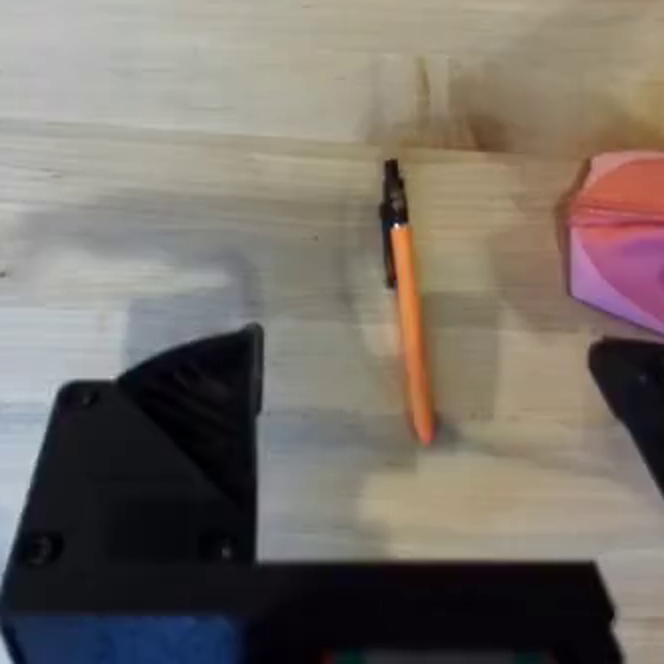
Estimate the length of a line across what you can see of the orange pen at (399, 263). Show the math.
True size ≈ 14.7 cm
Endpoints: (387, 160), (422, 444)
Size in pixels = sqrt((422 - 387)^2 + (444 - 160)^2) = 286 px
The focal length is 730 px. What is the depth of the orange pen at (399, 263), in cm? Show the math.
Depth = focal length * true size / size in pixels = 730 * 14.7 / 286 = 37.5 cm
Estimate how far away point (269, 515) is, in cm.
37.6
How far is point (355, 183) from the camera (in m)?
0.37
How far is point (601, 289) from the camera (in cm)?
36.1
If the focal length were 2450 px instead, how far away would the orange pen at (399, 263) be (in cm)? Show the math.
Depth = focal length * true size / size in pixels = 2450 * 14.7 / 286 = 125.9 cm
